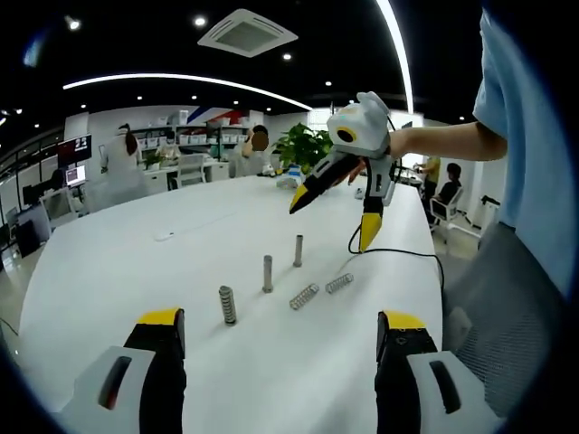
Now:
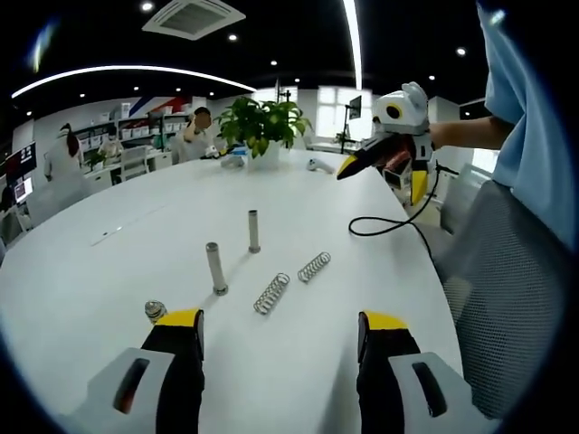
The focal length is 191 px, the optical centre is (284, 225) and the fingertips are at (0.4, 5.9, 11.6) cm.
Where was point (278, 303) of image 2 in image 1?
[307, 306]
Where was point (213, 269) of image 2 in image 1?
[265, 274]
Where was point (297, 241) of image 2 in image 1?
[331, 261]
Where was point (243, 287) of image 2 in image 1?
[284, 290]
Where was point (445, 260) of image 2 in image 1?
[452, 291]
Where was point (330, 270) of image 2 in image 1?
[352, 287]
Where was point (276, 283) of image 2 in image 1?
[308, 290]
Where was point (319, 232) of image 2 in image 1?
[350, 256]
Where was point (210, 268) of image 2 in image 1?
[264, 273]
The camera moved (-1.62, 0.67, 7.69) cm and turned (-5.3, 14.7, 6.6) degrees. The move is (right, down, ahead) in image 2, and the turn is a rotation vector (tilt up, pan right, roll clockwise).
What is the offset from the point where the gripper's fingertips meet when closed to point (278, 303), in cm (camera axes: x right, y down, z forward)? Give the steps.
Same point in image 1: (307, 306)
Lens distortion: small
Corrected for the turn = (307, 306) rotated by (5.3, -14.7, -6.6) degrees = (266, 285)
Disparity in y = 285 − 303 = -18 px
Pixels from centre = 285 − 225 = 60 px
Depth = (focal length × move down − pixels from centre × move ahead) / disparity = (191 × 0.67 − 60 × 7.69) / (-18) = (127.97 − 461.4) / (-18) = -333.43 / (-18) = 18.5 cm
Right of the camera ≈ -0.7 cm
Down from the camera ≈ 8.1 cm
Offset = (right, down, depth) − fingertips = (-0.7, 8.1, 18.5) − (0.4, 5.9, 11.6) = (-1.1, 2.2, 6.9) cm
Between the fingers? no
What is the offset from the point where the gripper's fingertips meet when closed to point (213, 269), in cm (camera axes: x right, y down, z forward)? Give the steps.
Same point in image 1: (265, 274)
Lens distortion: small
Corrected for the turn = (265, 274) rotated by (5.3, -14.7, -6.6) degrees = (219, 263)
Disparity in x = 219 − 213 = 6 px, too small to triangulate
Depth by eye ≈ 17.0 cm
Right of the camera ≈ -6.8 cm
Down from the camera ≈ 4.3 cm
Offset = (right, down, depth) − fingertips = (-6.8, 4.3, 17.0) − (0.4, 5.9, 11.6) = (-7.2, -1.6, 5.4) cm
Between the fingers? no
